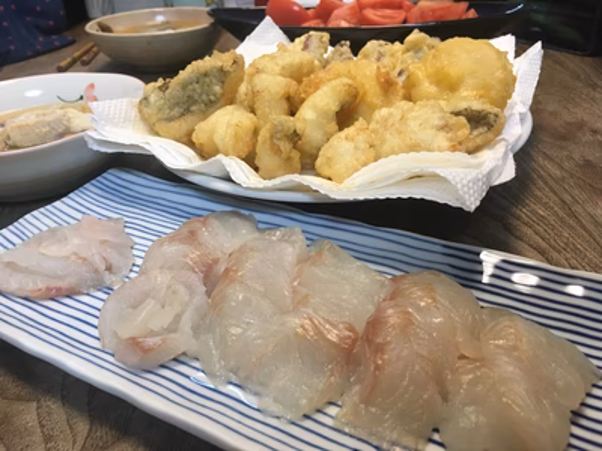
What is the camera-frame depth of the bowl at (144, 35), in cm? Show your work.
Edge pixels: (90, 38), (220, 31)
Physical span across the view ≈ 13.7 cm
Apparent span = sqrt((220 - 90)^2 + (38 - 31)^2) = 130 px
Focal length ≈ 500 px
Depth = focal length * physical span / apparent span = 500 * 13.7 / 130 = 52.7 cm
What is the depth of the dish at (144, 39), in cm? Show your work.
Edge pixels: (95, 45), (220, 32)
Physical span across the view ≈ 13.2 cm
Apparent span = sqrt((220 - 95)^2 + (45 - 32)^2) = 126 px
Depth = focal length * physical span / apparent span = 500 * 13.2 / 126 = 52.4 cm
